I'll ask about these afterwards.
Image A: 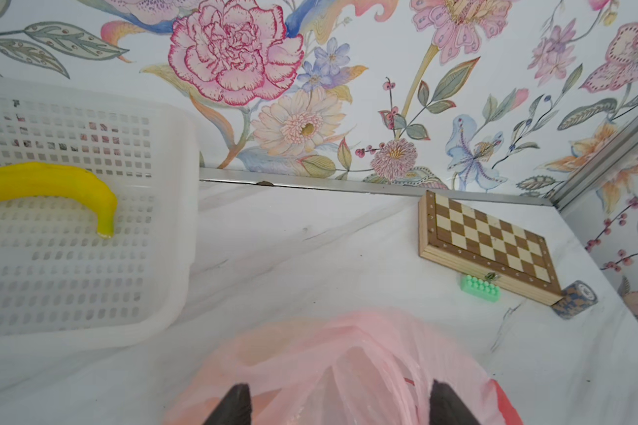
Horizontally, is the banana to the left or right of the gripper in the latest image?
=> left
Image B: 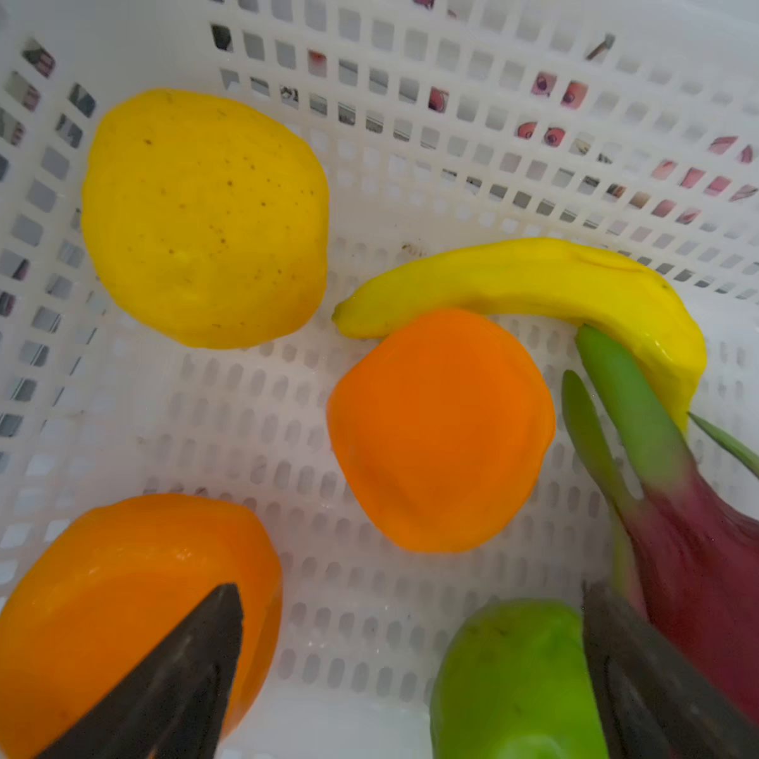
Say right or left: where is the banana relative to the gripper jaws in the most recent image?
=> right
